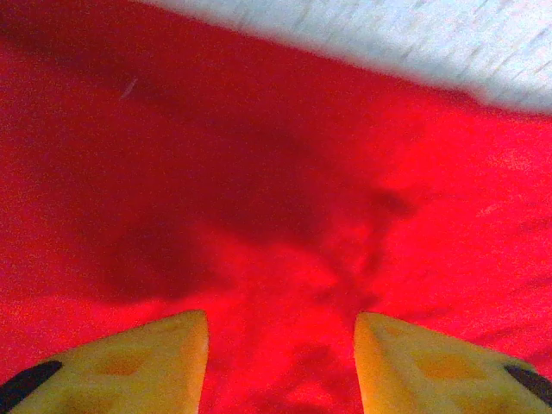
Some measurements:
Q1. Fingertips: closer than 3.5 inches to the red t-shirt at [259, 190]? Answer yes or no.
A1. yes

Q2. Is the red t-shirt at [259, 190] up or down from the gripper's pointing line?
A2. up

